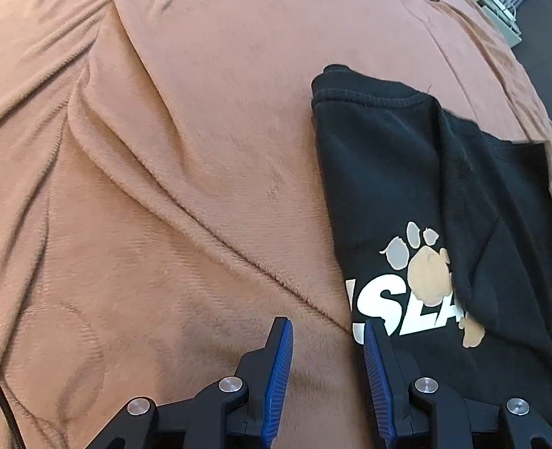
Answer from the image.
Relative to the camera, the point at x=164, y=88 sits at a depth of 0.159 m.
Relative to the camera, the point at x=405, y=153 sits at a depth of 0.182 m.
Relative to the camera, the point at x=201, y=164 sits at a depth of 0.153 m.
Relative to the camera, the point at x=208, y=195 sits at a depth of 0.149 m.
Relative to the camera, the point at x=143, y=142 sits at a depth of 0.145 m.
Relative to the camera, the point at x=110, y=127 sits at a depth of 0.141 m.
